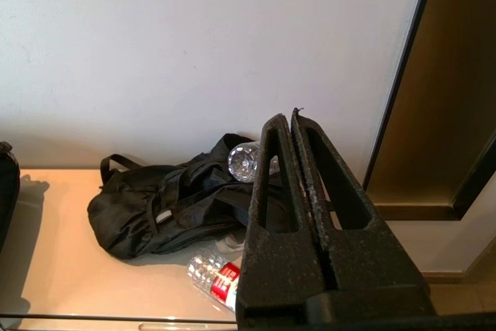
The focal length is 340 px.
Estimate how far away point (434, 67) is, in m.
0.700
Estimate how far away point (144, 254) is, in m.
0.732
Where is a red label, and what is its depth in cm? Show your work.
Location: (217, 289)
Edge pixels: (216, 298), (233, 264)
Size in pixels = sqrt((233 - 216)**2 + (298 - 264)**2) = 38 px
Physical size ~ 6.7 cm
Distance = focal length * physical size / size in pixels = 340 * 6.7 / 38 = 59.9 cm
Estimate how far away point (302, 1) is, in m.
0.591
